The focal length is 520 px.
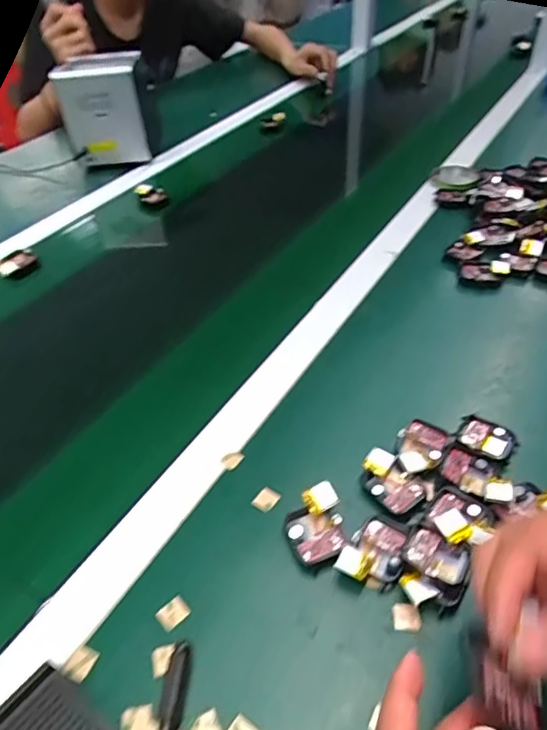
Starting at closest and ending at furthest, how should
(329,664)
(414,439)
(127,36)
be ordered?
(329,664) → (414,439) → (127,36)

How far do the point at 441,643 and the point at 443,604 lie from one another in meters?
0.024

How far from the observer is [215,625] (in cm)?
34.2

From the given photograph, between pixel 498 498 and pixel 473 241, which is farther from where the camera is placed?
pixel 473 241

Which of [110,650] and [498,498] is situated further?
[498,498]

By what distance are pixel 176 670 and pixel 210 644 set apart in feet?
0.088

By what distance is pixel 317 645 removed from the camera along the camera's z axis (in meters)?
0.330

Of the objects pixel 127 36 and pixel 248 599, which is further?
pixel 127 36

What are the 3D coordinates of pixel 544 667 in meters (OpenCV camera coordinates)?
(0.121, 0.135, 0.231)

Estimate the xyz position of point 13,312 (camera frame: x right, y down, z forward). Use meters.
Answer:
(-0.335, -0.067, 0.668)

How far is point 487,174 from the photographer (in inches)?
29.61

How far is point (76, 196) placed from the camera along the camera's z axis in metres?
0.915

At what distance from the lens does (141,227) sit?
97.6 centimetres

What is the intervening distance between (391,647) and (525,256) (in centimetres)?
48.1

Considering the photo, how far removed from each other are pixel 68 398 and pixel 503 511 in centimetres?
58.5

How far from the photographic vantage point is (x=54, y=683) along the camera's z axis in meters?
0.313

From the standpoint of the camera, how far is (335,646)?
330 millimetres

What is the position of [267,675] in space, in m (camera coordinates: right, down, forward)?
(-0.004, 0.190, 0.318)

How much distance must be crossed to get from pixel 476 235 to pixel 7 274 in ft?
1.942

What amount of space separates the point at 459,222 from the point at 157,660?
59.7 centimetres

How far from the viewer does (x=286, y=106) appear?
1.282 m

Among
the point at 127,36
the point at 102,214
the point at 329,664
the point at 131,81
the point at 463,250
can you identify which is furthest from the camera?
the point at 127,36

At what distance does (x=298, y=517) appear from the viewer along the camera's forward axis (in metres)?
0.385
